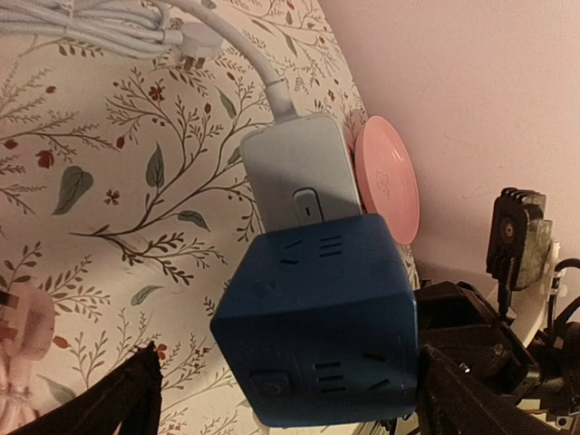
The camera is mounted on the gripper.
<question>The white power strip @ (294, 168) is how far from the camera (cm)? No need to be exact.</question>
<answer>~12 cm</answer>
<question>From where the camera stands, is pixel (66, 278) or the blue cube plug @ (317, 317) closer?</question>
<answer>The blue cube plug @ (317, 317)</answer>
<question>How much farther away does pixel (285, 217) sit than pixel (368, 302) (cm)? No need to be exact.</question>
<answer>~6 cm</answer>
